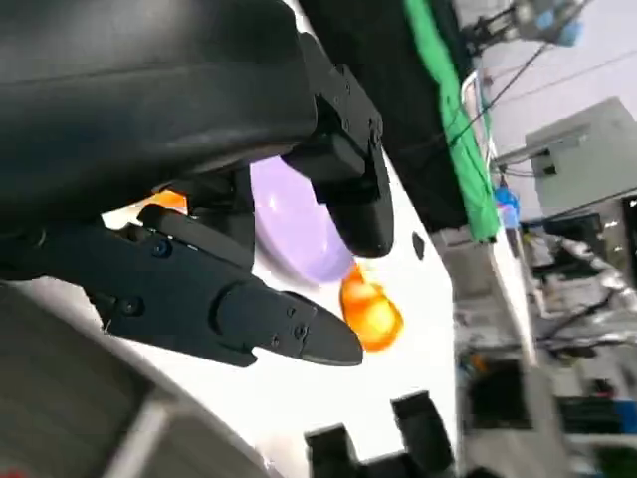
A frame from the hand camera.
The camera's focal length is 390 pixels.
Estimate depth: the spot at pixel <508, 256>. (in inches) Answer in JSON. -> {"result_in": 52.7}
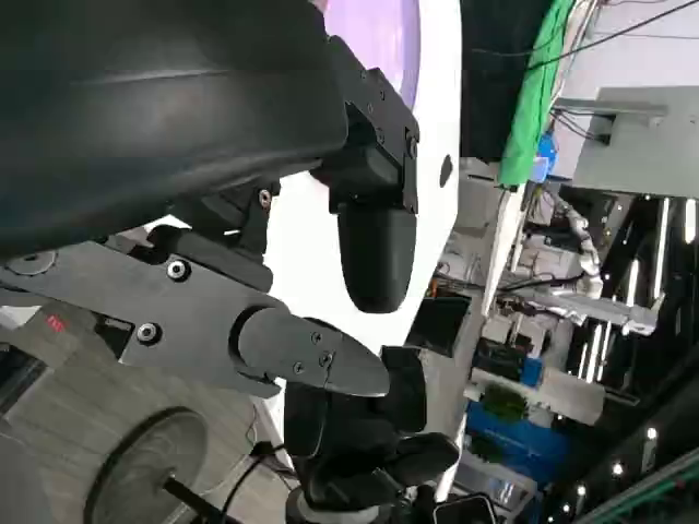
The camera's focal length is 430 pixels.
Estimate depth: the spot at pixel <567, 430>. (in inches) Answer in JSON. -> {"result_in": 171.1}
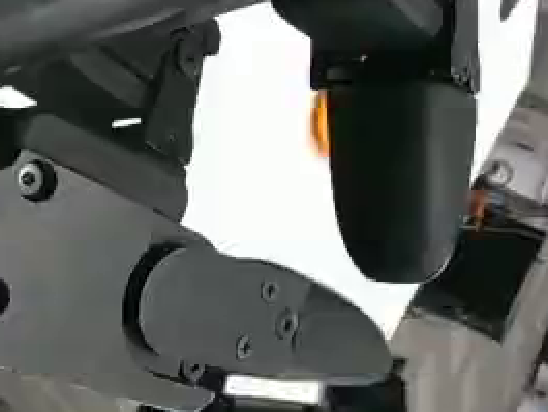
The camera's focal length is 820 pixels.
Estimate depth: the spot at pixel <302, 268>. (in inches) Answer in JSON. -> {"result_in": 20.2}
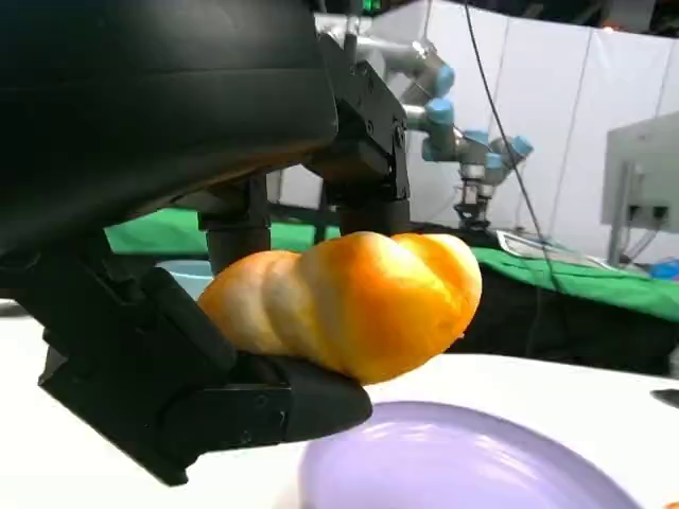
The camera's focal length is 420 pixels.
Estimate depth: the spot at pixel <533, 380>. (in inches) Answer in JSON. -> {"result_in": 19.2}
